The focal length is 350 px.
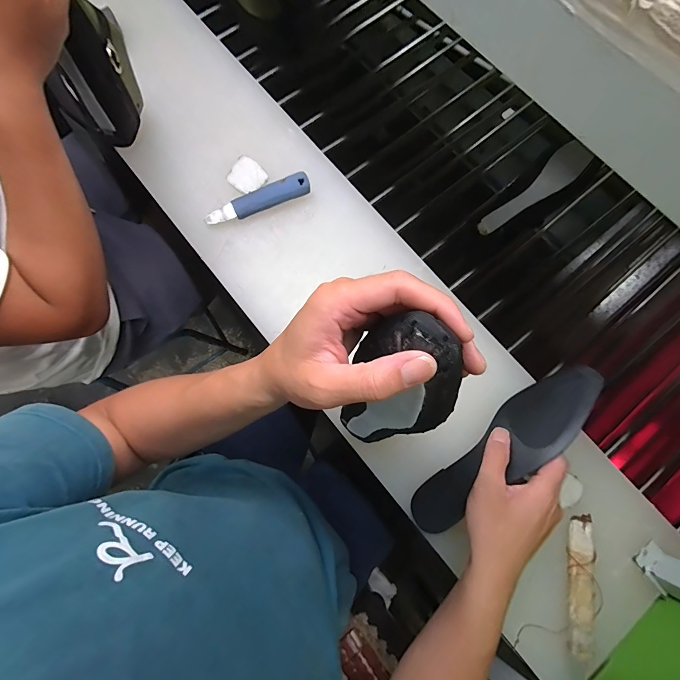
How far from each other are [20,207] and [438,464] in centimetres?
50.9

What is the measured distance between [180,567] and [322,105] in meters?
0.715

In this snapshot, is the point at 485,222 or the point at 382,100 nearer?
the point at 485,222

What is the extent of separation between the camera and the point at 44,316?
1.222 ft

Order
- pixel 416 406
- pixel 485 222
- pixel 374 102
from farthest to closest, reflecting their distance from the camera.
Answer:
pixel 374 102 → pixel 485 222 → pixel 416 406

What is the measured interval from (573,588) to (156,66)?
2.874 ft

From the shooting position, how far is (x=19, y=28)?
30.1cm

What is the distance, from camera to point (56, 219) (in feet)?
1.151

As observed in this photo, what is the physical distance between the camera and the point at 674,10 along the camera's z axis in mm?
185

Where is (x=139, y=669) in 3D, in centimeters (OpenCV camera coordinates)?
(-10.5, 17.3, 18.4)

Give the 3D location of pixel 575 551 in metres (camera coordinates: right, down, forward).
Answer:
(0.274, 0.245, 0.408)

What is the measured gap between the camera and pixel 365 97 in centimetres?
70.8

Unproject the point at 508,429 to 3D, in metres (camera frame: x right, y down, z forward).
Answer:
(0.189, 0.101, 0.393)

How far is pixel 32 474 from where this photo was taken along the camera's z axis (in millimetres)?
244

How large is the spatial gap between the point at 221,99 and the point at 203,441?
0.491 metres

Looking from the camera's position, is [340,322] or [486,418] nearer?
[340,322]

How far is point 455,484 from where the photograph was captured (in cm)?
39.7

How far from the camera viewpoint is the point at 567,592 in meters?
0.400

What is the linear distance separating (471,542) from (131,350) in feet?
2.087

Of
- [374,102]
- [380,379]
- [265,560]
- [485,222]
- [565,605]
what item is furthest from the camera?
[374,102]

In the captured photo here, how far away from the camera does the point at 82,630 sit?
18.3cm

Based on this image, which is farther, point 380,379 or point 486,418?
point 486,418

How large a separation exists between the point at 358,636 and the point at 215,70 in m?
0.927
